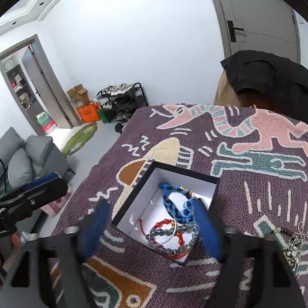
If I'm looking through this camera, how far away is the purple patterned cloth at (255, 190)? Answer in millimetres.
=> It's about 199 mm away.
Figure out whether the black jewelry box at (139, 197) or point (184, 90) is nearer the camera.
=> Should be the black jewelry box at (139, 197).
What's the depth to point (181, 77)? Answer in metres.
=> About 1.469 m from the camera.
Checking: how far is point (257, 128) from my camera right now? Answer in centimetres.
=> Maybe 28.9 cm.
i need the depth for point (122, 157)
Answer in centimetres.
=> 33.6 cm or so.
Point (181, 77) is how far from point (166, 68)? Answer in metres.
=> Somewhere around 0.196 m.
